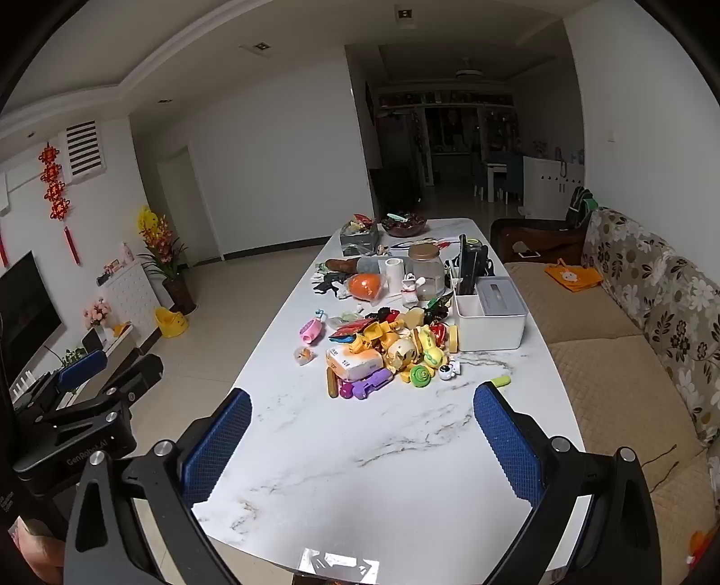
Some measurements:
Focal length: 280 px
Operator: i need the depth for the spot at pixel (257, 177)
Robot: Roughly 316.8 cm.
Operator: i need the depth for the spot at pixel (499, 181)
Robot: Roughly 428.5 cm.
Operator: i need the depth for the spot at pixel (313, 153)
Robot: Roughly 294.9 cm.
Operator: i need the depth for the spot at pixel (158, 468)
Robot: Roughly 5.4 cm.
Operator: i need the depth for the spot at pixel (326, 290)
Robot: Roughly 98.4 cm.
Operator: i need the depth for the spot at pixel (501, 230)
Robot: Roughly 173.1 cm.
